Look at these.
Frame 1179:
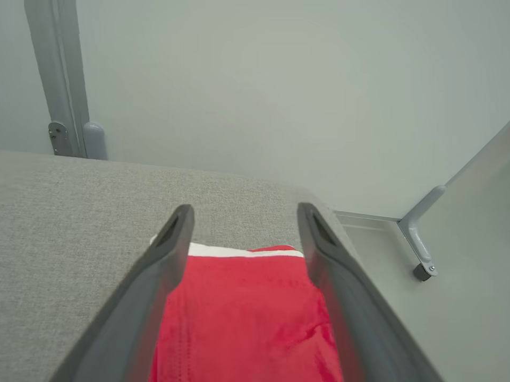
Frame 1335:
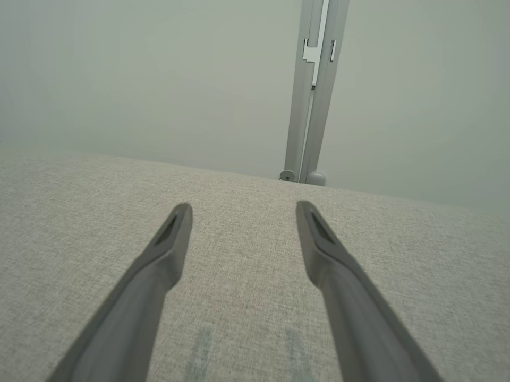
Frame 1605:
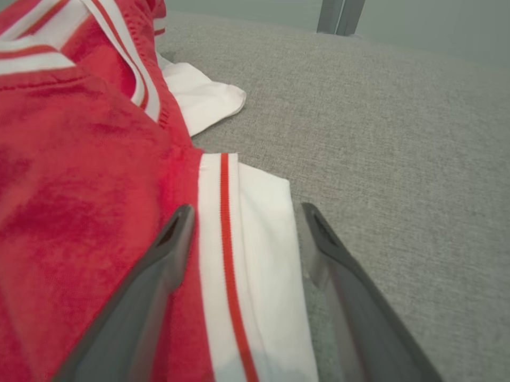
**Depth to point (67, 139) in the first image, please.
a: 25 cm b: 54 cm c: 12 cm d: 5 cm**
b

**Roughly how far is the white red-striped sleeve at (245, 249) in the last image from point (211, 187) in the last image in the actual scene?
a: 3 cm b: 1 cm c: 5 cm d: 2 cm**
a

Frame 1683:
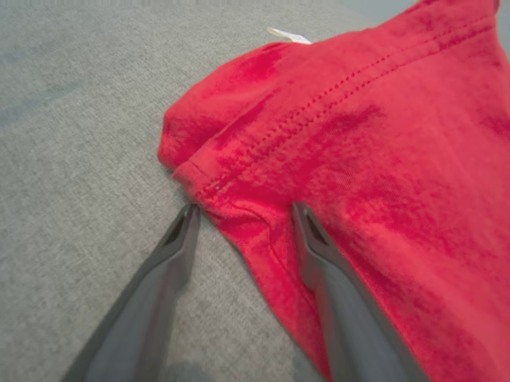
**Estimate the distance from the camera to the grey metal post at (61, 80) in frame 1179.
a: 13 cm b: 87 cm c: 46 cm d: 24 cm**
c

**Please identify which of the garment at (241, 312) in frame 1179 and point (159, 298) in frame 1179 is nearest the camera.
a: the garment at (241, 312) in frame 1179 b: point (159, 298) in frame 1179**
b

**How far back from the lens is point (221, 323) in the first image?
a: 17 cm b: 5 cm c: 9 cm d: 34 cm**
a

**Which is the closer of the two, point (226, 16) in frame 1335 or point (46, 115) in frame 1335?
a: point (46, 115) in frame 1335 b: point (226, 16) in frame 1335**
b

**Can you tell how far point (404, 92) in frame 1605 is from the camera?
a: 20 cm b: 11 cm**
a

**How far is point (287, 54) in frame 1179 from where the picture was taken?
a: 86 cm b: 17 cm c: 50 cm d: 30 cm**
c

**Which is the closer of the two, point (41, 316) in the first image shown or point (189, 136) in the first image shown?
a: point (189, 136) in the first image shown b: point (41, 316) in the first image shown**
b

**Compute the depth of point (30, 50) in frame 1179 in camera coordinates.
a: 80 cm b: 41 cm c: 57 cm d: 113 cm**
b

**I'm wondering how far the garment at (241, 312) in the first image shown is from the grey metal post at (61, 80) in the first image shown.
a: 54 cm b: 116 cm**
a

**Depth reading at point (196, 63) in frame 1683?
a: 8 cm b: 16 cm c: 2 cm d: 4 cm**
b

